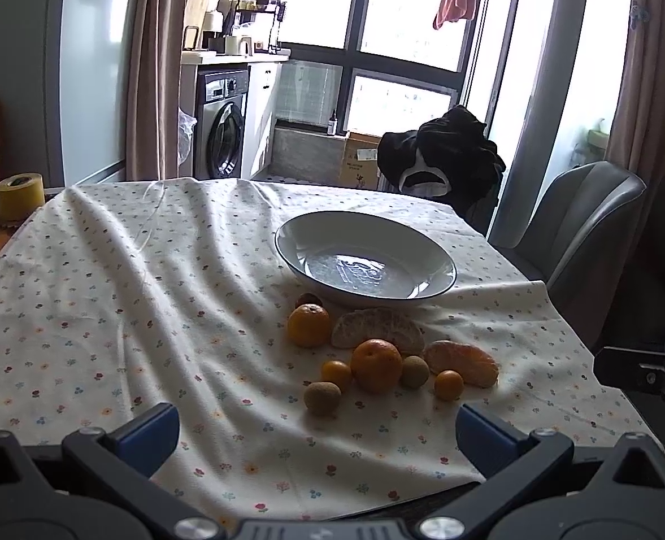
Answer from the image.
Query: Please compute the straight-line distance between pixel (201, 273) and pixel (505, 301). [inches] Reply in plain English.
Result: Pixel (505, 301) lies at a distance from pixel (201, 273) of about 14.3 inches.
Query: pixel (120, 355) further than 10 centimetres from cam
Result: Yes
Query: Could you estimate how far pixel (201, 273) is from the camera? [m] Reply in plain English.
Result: The z-distance from the camera to pixel (201, 273) is 0.445 metres.
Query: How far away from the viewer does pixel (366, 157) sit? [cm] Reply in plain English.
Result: In camera coordinates, pixel (366, 157) has a depth of 266.2 centimetres.
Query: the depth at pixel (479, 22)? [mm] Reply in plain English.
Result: The range from the camera to pixel (479, 22) is 2344 millimetres.
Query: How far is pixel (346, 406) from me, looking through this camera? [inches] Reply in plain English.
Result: Pixel (346, 406) has a depth from the camera of 12.4 inches.
